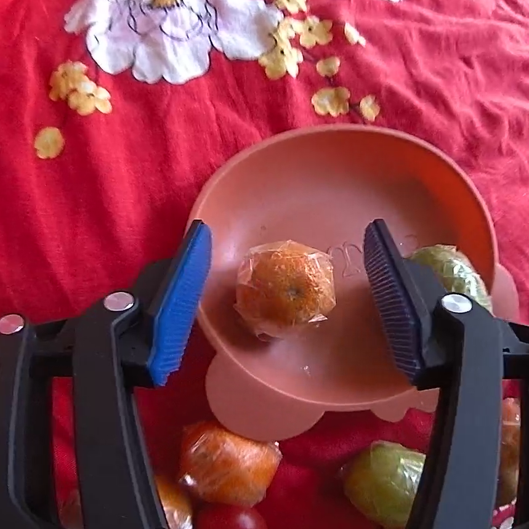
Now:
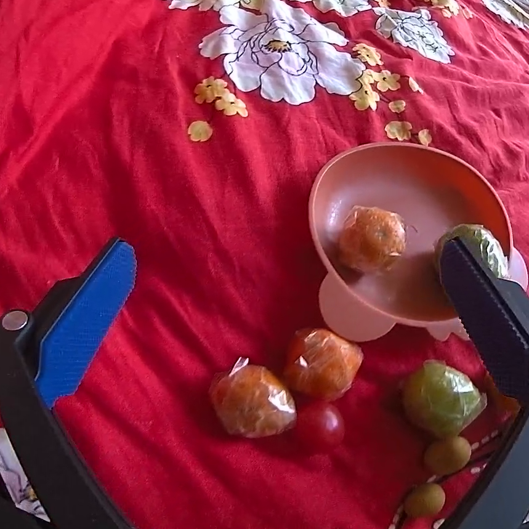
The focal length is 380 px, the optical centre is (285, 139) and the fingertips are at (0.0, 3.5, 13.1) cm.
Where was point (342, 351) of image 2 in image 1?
[245, 462]
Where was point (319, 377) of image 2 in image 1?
[217, 495]
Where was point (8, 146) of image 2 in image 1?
out of view
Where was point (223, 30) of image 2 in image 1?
out of view
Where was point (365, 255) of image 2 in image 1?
[272, 321]
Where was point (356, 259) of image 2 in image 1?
[259, 326]
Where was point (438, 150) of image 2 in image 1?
[387, 130]
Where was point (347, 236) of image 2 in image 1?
[242, 296]
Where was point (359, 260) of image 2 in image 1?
[264, 328]
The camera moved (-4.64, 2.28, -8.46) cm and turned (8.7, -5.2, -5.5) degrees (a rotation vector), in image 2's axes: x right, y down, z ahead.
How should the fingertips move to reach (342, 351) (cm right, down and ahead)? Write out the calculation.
Same point in image 1: (245, 462)
Lens distortion: too large to triangulate
Depth by eye: about 16.5 cm
Right of the camera: about 2.8 cm
Down from the camera: about 10.4 cm
Offset = (right, down, depth) - fingertips = (2.8, 10.4, 16.5) - (0.0, 3.5, 13.1) = (2.8, 6.9, 3.4) cm
Between the fingers? no
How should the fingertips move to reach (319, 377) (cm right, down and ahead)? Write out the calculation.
Same point in image 1: (217, 495)
Lens distortion: too large to triangulate
Depth by eye: about 15.7 cm
Right of the camera: about 1.6 cm
Down from the camera: about 11.5 cm
Offset = (right, down, depth) - fingertips = (1.6, 11.5, 15.7) - (0.0, 3.5, 13.1) = (1.6, 8.0, 2.6) cm
Between the fingers? no
